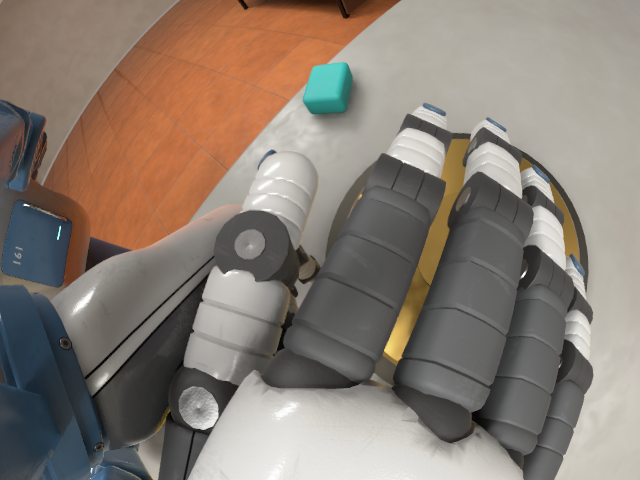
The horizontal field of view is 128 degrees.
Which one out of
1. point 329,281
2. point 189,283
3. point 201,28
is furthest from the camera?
point 201,28

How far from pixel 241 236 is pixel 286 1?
3263 millimetres

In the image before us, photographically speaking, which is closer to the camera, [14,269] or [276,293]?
[276,293]

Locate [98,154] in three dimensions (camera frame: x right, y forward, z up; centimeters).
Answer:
(-286.0, 282.1, 110.4)

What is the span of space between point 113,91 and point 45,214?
4.729m

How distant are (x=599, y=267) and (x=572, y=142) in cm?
16.4

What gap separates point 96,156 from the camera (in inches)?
111.69

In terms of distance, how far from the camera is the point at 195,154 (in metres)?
1.903

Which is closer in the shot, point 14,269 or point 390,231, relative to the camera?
point 390,231

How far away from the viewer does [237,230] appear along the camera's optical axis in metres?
0.085

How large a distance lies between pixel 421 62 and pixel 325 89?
164mm

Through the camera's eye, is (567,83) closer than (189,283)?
No

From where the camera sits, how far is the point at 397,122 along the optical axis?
354mm

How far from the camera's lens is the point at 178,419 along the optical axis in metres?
0.062

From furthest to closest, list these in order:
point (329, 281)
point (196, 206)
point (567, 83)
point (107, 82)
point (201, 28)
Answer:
point (107, 82) → point (201, 28) → point (196, 206) → point (567, 83) → point (329, 281)

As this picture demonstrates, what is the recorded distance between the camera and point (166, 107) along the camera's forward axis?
234.7cm

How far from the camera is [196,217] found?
440 millimetres

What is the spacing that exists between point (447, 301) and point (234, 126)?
2032mm

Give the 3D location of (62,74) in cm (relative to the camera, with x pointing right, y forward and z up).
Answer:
(-521.8, 342.7, 335.4)

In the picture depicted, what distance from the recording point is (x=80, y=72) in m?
3.721

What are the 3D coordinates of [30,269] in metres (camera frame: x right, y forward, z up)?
(-0.673, 0.421, -0.069)

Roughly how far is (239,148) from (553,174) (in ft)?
5.755

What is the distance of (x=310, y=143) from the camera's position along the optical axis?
395 mm
